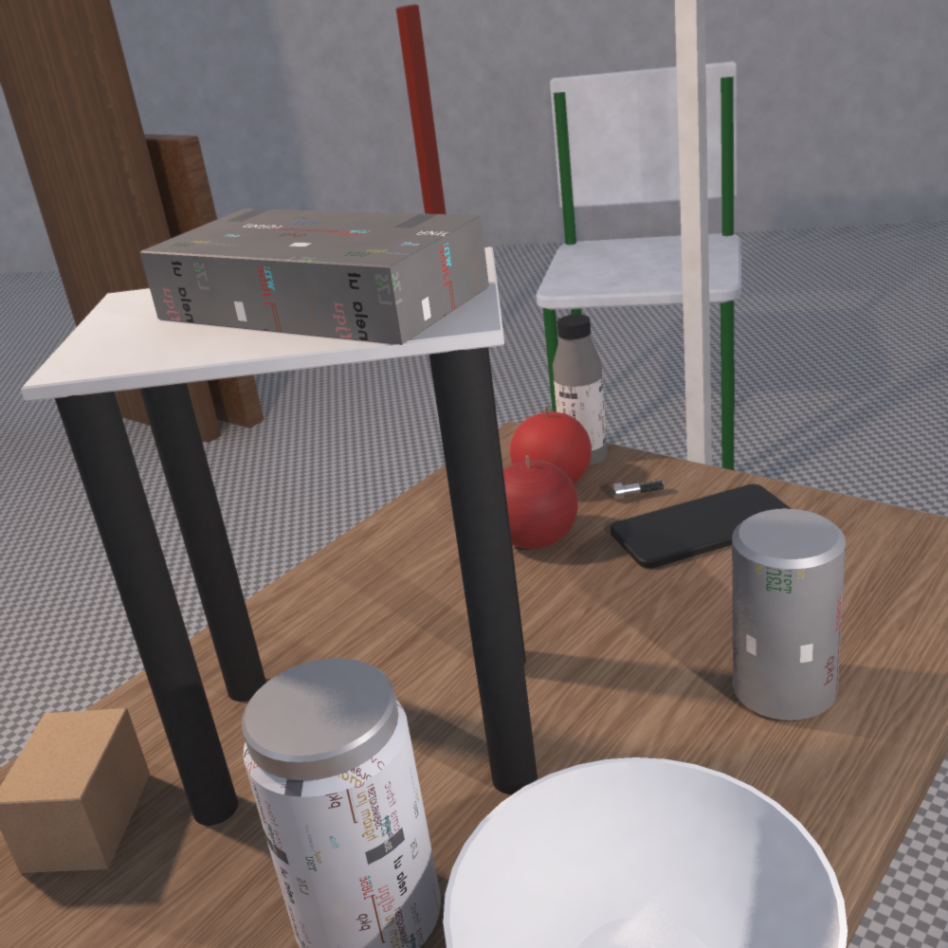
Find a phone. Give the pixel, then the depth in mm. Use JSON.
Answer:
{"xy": [691, 525], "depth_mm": 874}

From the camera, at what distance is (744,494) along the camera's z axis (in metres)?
0.908

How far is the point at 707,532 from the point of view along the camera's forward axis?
862mm

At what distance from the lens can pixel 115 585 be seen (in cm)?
233.8

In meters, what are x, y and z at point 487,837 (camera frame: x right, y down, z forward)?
(0.007, 0.187, 0.544)

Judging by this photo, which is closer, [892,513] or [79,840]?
[79,840]

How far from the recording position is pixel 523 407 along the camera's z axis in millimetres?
2913

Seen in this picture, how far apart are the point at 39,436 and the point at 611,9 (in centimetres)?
247.2

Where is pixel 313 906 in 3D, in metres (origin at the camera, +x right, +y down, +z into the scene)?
(-0.079, 0.212, 0.519)

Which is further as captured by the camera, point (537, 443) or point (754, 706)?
point (537, 443)

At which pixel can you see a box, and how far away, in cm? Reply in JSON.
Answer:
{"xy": [72, 791], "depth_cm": 60.8}

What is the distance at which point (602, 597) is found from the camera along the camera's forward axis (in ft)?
2.668

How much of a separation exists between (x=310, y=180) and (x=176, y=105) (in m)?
0.620

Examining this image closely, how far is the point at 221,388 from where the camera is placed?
299.9 centimetres

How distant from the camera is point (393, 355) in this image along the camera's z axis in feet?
1.669

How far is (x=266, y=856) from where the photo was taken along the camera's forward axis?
623mm

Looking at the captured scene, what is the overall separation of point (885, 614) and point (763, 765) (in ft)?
0.593

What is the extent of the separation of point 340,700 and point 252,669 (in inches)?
10.14

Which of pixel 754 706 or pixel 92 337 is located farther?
pixel 754 706
